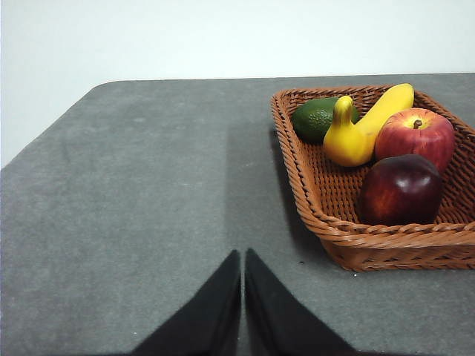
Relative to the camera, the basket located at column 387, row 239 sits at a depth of 214 mm.
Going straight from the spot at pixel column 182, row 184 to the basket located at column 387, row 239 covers 230 mm.
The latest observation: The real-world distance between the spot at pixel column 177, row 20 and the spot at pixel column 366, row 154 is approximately 493 mm.
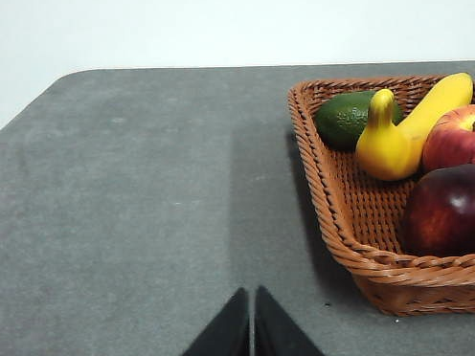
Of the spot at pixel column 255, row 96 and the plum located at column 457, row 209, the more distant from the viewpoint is the spot at pixel column 255, row 96.
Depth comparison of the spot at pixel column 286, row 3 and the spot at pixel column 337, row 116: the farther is the spot at pixel column 286, row 3.
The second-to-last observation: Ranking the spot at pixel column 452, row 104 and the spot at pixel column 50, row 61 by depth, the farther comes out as the spot at pixel column 50, row 61.
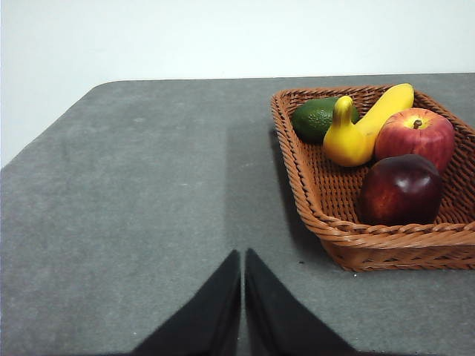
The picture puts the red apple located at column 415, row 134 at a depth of 311 mm.
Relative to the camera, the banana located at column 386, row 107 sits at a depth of 393 mm.
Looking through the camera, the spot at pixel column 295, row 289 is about 254 mm away.
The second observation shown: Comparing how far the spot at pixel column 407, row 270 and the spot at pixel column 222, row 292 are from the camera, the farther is the spot at pixel column 222, row 292.
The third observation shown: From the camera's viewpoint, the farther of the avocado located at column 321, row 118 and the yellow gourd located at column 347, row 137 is the avocado.
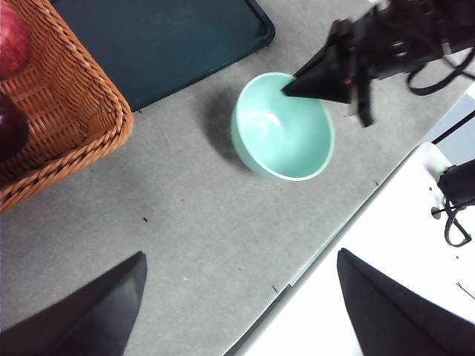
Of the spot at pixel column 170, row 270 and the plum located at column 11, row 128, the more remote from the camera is the spot at pixel column 170, row 270.
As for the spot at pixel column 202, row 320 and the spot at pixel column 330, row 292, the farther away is the spot at pixel column 330, row 292.
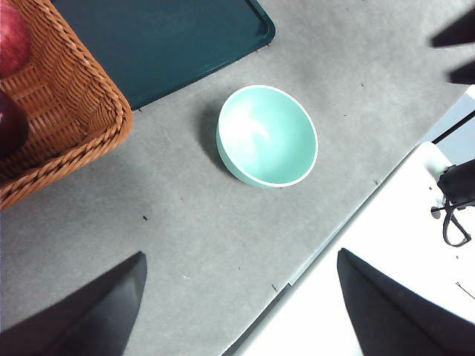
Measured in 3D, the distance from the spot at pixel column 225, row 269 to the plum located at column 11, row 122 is 234 mm.
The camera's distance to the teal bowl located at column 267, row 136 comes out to 431 mm.
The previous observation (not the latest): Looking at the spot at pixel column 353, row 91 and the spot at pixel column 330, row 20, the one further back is the spot at pixel column 330, row 20.
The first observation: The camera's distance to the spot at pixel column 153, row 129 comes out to 504 mm.
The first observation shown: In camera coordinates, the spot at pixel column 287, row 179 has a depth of 381 mm.
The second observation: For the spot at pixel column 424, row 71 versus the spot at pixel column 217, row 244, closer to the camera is the spot at pixel column 217, row 244.
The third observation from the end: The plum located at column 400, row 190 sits 256 mm from the camera.
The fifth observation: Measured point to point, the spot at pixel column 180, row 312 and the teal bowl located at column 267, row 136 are 230 mm apart.
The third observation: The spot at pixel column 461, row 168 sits 327 mm from the camera.
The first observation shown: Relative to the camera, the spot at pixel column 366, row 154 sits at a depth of 350 mm.
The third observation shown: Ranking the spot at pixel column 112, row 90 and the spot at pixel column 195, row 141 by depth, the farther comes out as the spot at pixel column 112, row 90.
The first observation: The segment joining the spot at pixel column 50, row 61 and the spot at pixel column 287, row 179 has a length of 589 mm.
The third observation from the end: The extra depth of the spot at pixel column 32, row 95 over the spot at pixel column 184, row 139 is 248 mm.
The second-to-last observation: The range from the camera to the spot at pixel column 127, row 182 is 347 mm.
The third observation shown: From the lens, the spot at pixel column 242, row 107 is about 577 mm away.
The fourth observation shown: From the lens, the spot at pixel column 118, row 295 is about 99 mm away.
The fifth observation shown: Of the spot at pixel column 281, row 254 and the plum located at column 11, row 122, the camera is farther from the spot at pixel column 281, row 254.
